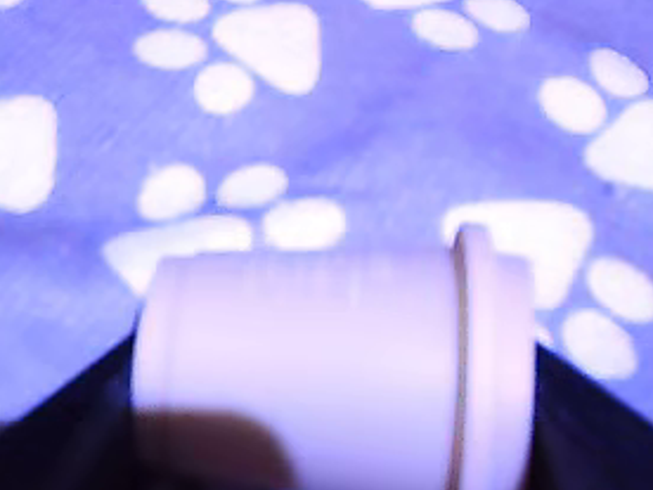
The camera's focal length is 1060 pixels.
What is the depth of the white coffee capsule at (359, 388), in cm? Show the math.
Actual size: about 4.2 cm
Edges: (131, 379), (533, 395)
Apparent size = sqrt((533 - 131)^2 + (395 - 379)^2) = 402 px
Depth = focal length * actual size / apparent size = 1060 * 4.2 / 402 = 11.1 cm
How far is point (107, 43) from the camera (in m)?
0.168
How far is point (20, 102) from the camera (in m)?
0.158
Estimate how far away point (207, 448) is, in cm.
11.4
